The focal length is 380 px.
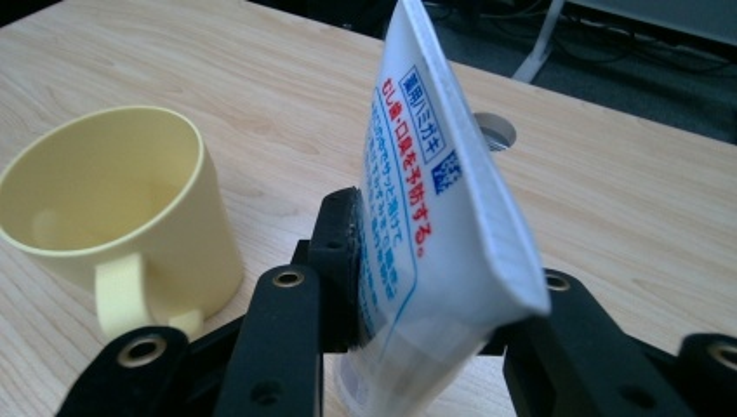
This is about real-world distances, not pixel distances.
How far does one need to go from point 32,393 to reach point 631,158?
43.1 centimetres

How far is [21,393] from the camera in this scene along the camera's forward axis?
202mm

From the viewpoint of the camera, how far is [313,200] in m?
0.280

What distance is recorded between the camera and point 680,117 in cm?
130.2

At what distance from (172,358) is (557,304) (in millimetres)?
65

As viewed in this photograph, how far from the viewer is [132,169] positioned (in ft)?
0.695

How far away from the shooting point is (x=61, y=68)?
38.7 centimetres

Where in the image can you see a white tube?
(435, 216)

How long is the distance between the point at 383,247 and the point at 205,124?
11.99 inches

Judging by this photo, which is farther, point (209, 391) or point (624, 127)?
point (624, 127)

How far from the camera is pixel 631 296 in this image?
23.2cm

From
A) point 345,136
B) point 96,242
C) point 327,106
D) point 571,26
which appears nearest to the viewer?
point 96,242

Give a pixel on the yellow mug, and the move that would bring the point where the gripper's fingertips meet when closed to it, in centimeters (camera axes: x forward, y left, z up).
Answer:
(122, 216), offset (11.0, 15.4, 0.2)

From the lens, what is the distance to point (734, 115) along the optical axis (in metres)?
1.304

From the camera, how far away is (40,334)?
0.221 metres

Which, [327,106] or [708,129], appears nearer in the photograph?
[327,106]

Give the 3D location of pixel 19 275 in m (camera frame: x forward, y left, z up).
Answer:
(0.244, 0.226, -0.044)

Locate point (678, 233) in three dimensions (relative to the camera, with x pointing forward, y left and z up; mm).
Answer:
(260, -216, -18)
